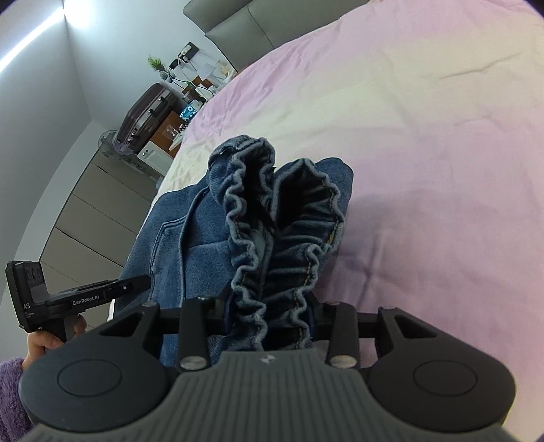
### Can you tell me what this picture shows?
Black gripper fingers are holding a bunched-up dark blue garment with a gathered edge over a pale pink bed, with a hand on a black handle at the left and a cluttered nightstand behind.

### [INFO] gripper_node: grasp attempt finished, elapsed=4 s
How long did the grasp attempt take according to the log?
4 s

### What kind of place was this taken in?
A bedroom

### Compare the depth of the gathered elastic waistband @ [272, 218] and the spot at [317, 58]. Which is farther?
spot at [317, 58]

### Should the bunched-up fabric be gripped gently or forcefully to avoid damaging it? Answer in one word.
Gently

